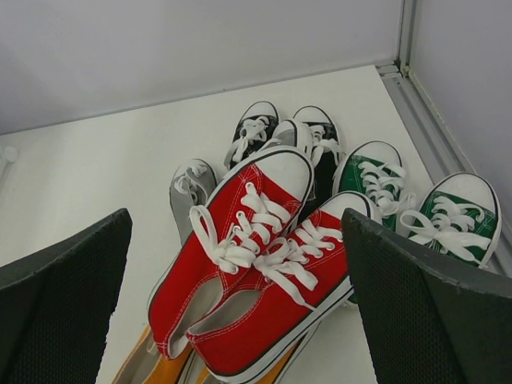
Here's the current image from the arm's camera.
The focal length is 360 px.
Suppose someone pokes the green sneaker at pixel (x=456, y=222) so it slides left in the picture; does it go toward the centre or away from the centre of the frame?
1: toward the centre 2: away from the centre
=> 1
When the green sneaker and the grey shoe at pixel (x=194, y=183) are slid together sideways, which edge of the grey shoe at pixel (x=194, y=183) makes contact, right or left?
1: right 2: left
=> 1
